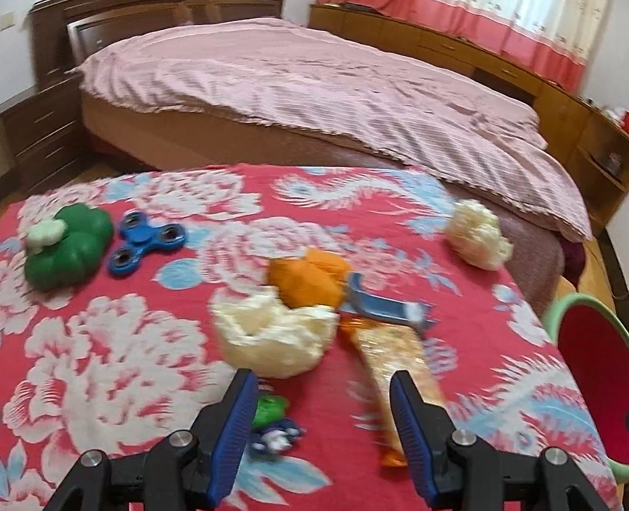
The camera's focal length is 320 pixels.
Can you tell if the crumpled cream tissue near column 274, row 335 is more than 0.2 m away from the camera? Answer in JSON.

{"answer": false}

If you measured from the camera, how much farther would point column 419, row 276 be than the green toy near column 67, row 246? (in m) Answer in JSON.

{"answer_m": 0.064}

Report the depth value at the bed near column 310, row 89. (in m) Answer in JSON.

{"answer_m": 0.782}

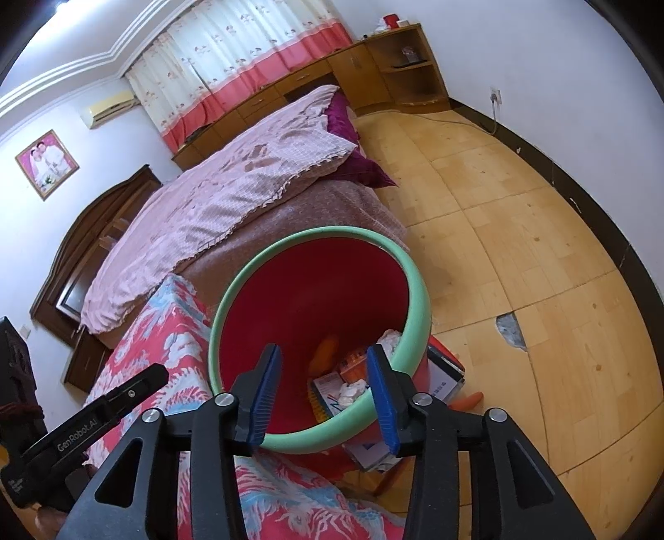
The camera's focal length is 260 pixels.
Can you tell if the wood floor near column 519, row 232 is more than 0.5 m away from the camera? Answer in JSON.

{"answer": true}

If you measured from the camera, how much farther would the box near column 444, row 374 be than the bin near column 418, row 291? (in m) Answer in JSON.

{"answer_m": 0.171}

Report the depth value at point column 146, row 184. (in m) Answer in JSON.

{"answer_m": 2.168}

